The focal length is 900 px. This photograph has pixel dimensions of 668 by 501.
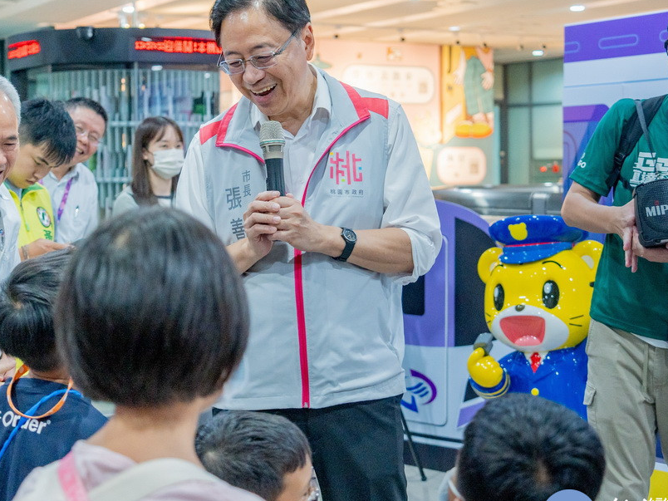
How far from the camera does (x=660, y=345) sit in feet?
8.19

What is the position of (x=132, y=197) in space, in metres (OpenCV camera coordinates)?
(-0.94, -0.25, 4.15)

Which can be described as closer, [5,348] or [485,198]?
[5,348]

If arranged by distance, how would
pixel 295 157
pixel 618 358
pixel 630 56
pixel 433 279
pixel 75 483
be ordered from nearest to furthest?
pixel 75 483
pixel 295 157
pixel 618 358
pixel 630 56
pixel 433 279

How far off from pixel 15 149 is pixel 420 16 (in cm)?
1260

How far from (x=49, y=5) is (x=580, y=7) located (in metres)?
7.76

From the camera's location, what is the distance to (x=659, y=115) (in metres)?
2.59

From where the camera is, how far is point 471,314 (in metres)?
4.38

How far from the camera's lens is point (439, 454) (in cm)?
456

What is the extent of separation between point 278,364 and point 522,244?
65.7 inches

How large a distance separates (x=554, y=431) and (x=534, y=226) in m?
2.08

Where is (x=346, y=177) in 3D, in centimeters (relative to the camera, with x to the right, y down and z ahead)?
(3, -16, 195)

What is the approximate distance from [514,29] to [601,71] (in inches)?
512

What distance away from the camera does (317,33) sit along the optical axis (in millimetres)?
16088

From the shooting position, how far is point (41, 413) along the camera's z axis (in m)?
1.46

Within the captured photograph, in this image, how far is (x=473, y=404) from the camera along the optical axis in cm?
438

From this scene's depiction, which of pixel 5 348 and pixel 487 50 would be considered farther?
pixel 487 50

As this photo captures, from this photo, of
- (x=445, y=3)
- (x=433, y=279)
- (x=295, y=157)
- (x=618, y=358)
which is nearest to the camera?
(x=295, y=157)

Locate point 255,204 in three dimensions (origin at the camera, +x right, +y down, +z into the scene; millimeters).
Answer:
(-155, -90, 1768)

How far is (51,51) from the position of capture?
7.21 m

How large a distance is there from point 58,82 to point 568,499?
691 cm

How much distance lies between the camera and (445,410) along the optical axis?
4483mm

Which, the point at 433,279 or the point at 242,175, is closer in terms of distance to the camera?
the point at 242,175
